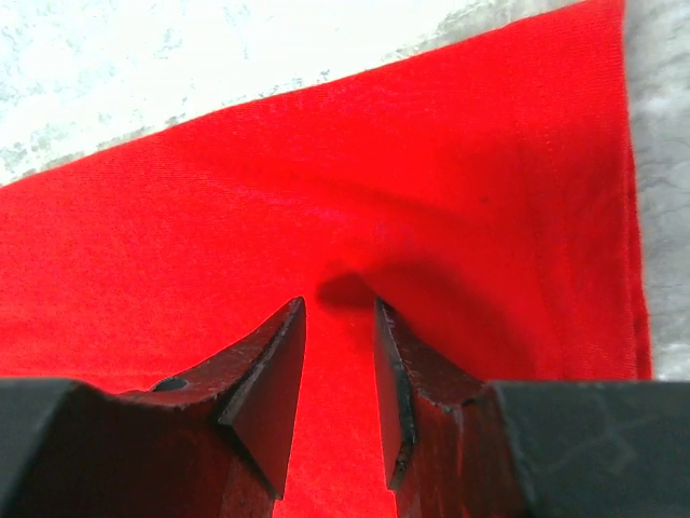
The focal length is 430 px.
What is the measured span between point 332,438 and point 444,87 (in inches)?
5.76

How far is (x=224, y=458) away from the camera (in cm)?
6.5

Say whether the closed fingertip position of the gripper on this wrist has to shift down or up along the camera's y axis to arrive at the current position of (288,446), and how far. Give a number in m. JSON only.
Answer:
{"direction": "down", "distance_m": 0.035}

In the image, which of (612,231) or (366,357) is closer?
(612,231)

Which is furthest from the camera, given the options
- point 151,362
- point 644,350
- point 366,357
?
point 151,362

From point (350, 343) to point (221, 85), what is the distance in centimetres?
10.1

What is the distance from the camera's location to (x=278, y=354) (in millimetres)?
104

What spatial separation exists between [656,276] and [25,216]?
0.250 meters

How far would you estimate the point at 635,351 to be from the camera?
12.3cm

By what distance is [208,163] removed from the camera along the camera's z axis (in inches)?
5.86

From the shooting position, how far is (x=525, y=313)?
0.130m

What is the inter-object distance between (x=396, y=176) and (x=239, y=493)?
3.52 inches

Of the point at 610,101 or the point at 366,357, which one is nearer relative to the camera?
the point at 610,101

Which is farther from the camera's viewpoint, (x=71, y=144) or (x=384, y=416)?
(x=71, y=144)

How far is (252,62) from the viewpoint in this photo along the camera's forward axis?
13.2 cm

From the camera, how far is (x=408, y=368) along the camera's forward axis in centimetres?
8.6

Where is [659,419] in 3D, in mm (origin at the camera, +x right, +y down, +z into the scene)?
(23, 12, 32)

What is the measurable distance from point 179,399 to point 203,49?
11.8cm

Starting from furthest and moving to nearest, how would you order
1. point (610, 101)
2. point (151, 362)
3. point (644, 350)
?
point (151, 362), point (644, 350), point (610, 101)

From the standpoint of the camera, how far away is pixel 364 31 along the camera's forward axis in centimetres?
11.7

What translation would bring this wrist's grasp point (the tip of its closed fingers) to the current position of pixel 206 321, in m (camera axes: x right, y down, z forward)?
(-0.058, 0.009, 0.033)

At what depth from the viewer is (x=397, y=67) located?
0.116 meters

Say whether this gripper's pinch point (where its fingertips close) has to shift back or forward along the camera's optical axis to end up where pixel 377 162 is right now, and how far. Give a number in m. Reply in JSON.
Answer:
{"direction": "back", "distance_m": 0.024}

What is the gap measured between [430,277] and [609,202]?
0.054 m

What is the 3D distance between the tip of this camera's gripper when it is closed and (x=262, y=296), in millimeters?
34

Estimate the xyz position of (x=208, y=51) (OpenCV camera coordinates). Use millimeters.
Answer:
(-47, -66, 136)

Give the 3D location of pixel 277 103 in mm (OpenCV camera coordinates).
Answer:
(-24, -48, 133)
